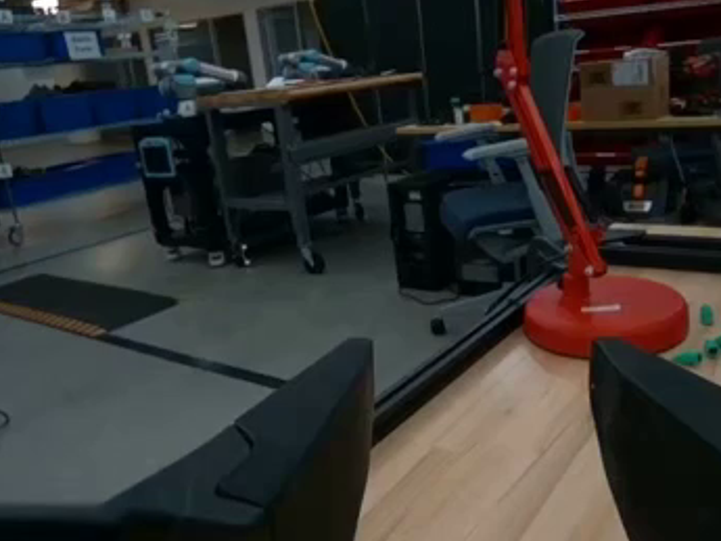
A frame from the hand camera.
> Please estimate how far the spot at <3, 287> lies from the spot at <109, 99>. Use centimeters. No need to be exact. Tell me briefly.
distance from the spot at <3, 287> to the spot at <109, 99> is roughly 188 centimeters
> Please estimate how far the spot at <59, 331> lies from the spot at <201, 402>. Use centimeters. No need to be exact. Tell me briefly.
distance from the spot at <59, 331> to the spot at <201, 402> is roughly 129 centimeters
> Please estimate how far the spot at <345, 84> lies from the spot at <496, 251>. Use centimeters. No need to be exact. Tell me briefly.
distance from the spot at <345, 84> to the spot at <496, 251> is roughly 180 centimeters
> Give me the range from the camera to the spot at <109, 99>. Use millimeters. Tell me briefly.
Relative to the camera, the spot at <109, 99> sits at a depth of 5509 millimeters.
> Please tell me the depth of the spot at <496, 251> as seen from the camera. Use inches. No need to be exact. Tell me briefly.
Relative to the camera, the spot at <496, 251> sits at a depth of 96 inches.
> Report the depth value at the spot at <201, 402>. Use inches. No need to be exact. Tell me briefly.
Measured from the camera, the spot at <201, 402> is 98 inches away.
